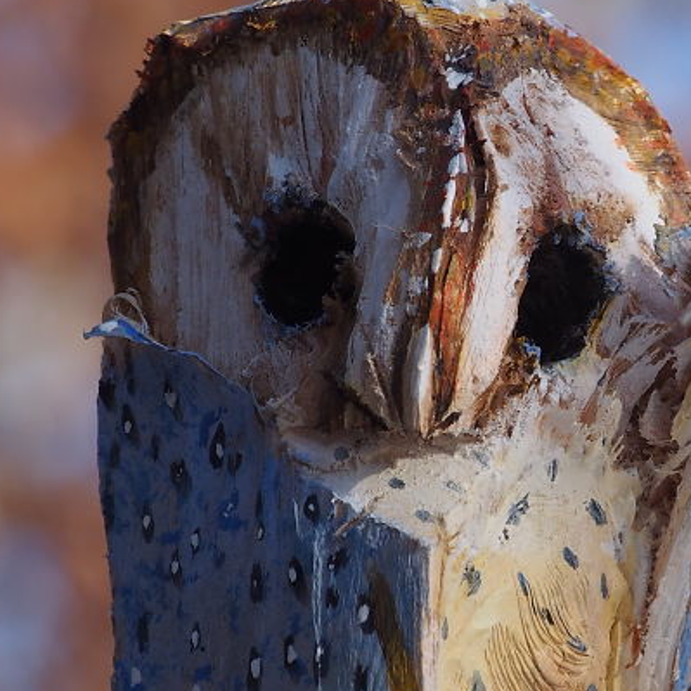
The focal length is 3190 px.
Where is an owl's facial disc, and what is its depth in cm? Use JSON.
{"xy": [388, 201], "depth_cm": 44.0}
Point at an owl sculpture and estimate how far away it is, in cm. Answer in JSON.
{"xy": [485, 613], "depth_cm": 43.8}
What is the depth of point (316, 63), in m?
0.448
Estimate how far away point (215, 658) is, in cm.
44.0
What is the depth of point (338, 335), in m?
0.446
